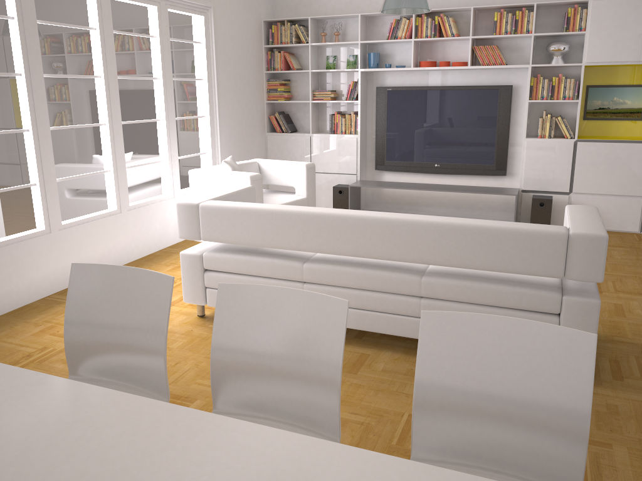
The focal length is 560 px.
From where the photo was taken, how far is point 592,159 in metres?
6.17

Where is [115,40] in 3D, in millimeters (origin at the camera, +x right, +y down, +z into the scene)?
(-1831, -1677, 4942)

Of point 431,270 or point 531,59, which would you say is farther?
point 531,59

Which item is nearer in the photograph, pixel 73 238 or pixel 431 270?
pixel 431 270

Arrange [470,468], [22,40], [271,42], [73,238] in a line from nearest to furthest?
1. [470,468]
2. [22,40]
3. [73,238]
4. [271,42]

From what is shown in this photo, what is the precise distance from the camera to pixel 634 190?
6.08m

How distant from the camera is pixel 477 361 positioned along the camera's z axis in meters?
1.61

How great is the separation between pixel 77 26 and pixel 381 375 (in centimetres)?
368

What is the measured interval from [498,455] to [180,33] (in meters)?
5.36

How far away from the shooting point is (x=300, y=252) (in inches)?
145

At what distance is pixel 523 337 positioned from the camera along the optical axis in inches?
61.9

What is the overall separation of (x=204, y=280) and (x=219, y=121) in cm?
311

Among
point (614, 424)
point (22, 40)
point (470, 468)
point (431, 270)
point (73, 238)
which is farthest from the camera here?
point (73, 238)

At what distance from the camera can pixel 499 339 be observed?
5.24 feet

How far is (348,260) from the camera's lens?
3.51 m

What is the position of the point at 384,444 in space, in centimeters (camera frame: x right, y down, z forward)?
(29, 98, 253)

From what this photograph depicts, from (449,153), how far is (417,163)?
0.43 m

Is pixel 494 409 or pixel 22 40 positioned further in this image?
pixel 22 40

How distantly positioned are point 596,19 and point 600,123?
114cm

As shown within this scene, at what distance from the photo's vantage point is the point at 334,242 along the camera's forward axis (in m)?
3.36

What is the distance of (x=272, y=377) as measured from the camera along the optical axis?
1845mm

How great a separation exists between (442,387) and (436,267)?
1794 millimetres

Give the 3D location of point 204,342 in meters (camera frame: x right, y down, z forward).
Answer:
(-0.75, 0.73, 3.58)
